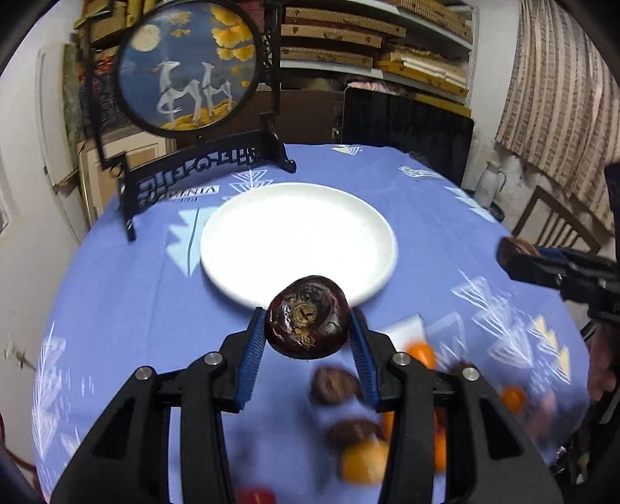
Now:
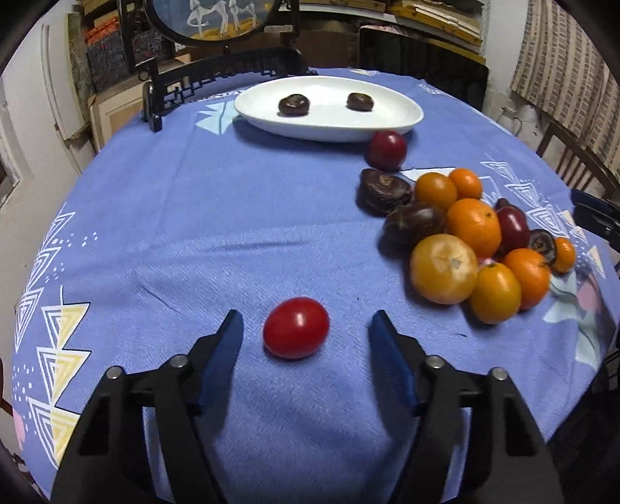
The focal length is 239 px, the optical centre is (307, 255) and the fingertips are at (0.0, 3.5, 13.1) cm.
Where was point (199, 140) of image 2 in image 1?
[169, 281]
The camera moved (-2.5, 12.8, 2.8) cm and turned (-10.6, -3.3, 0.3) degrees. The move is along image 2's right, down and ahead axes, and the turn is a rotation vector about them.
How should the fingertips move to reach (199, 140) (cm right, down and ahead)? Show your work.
Same point in image 1: (169, 281)
Lens distortion: too large to triangulate
Depth: about 25.7 cm
Right of the camera: about -13.7 cm
Down from the camera: about -14.6 cm
From the fingertips = (right, down, depth) - fingertips = (-13.7, -14.6, 25.7) - (0.0, 3.5, 13.1) = (-13.7, -18.1, 12.6) cm
If I closed now, would that point be between the fingertips? no
